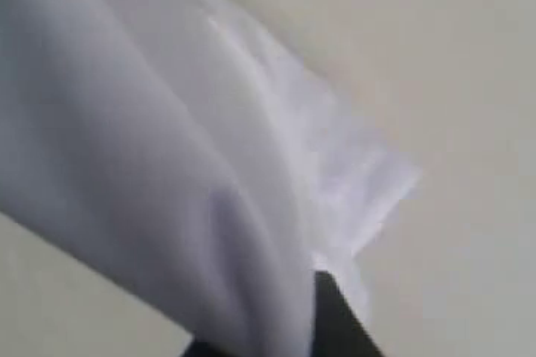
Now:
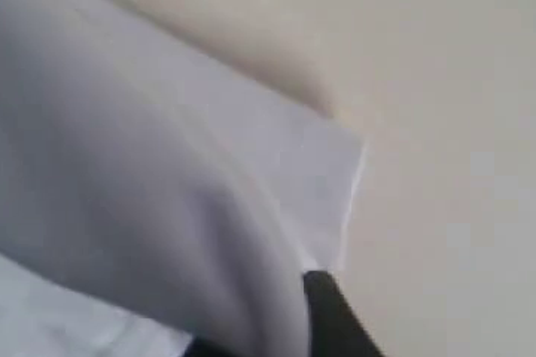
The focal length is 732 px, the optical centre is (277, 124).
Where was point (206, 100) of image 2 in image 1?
[293, 126]
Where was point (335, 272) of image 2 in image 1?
[380, 282]
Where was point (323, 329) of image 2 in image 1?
on the gripper
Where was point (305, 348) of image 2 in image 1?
on the gripper
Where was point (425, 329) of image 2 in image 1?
[451, 340]
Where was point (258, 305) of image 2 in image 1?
on the gripper
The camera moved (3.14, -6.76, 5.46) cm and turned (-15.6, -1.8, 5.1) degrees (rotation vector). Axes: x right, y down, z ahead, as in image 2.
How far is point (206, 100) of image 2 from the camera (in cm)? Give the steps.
Match in image 1: (293, 126)
Lens distortion: small
With the camera's turn undone = (293, 126) rotated by (15.6, 1.8, -5.1) degrees = (308, -81)
Disparity in y = -81 - 100 = -181 px
Pixels from centre = -81 - 124 = -205 px
Depth = (focal length * move down - pixels from centre * move ahead) / disparity = (732 * (-6.76) - (-205) * 5.46) / (-181) = (-4948.32 - (-1119.3)) / (-181) = -3829.02 / (-181) = 21.2 cm
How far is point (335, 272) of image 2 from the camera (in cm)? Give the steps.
Match in image 1: (380, 282)
Lens distortion: small
With the camera's turn undone = (380, 282) rotated by (15.6, 1.8, -5.1) degrees = (406, 70)
Disparity in y = 70 - 272 = -202 px
Pixels from centre = 70 - 124 = -54 px
Depth = (focal length * move down - pixels from centre * move ahead) / disparity = (732 * (-6.76) - (-54) * 5.46) / (-202) = (-4948.32 - (-294.84)) / (-202) = -4653.48 / (-202) = 23.0 cm
